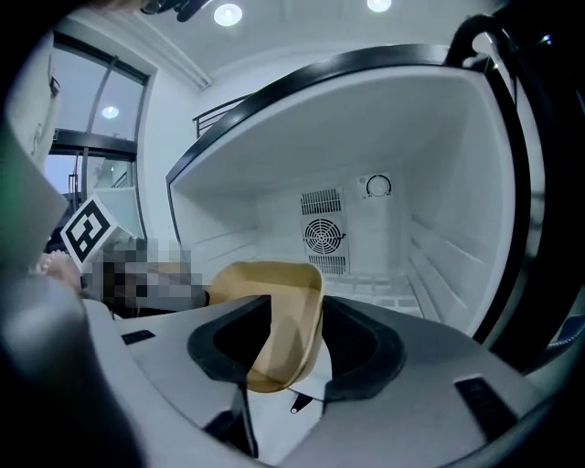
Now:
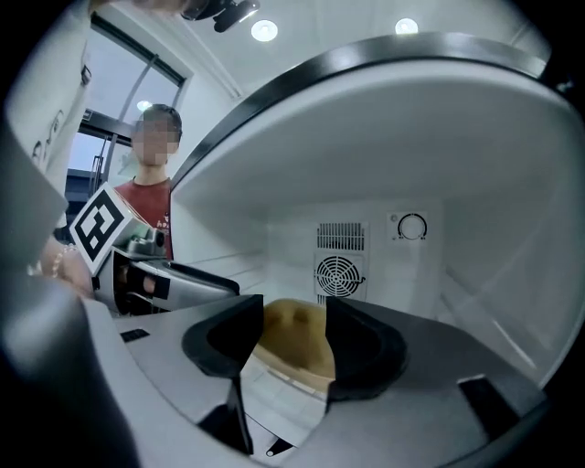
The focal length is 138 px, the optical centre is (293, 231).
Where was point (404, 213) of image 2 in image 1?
[370, 175]
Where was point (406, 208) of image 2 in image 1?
[371, 171]
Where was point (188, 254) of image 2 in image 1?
[193, 235]
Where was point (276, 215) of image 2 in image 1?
[263, 192]
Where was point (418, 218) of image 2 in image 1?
[382, 178]
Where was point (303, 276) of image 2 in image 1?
[294, 241]
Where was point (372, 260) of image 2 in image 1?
[349, 217]
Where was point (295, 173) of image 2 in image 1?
[273, 153]
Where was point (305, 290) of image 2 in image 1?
[297, 253]
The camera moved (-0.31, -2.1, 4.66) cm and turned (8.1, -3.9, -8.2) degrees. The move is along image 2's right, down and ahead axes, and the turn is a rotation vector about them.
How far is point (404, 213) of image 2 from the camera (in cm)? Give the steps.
Match in image 1: (370, 175)
Lens distortion: too large to triangulate
Estimated depth ≈ 17.9 cm
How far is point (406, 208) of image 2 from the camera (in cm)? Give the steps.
Match in image 1: (371, 171)
Lens distortion: too large to triangulate
Estimated depth ≈ 17.7 cm
